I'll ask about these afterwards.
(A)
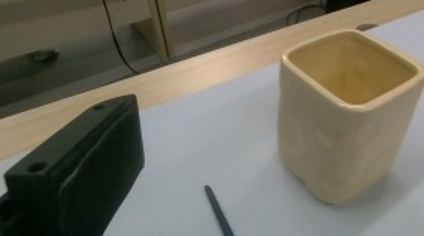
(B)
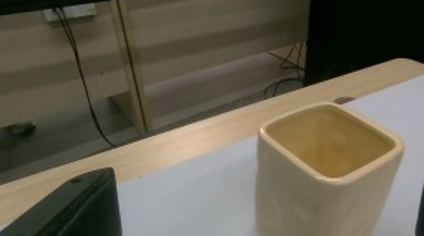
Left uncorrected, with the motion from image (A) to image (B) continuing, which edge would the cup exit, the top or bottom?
Bottom

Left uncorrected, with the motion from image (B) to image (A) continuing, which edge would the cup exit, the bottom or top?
Top

